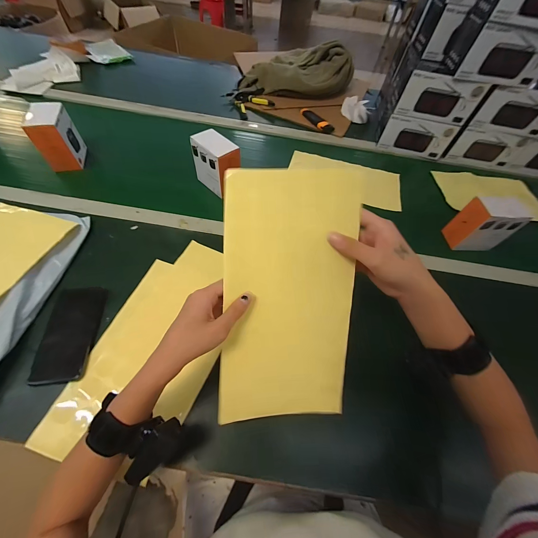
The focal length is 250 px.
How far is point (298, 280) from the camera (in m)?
0.307
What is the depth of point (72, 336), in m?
0.400
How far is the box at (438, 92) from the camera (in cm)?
68.4
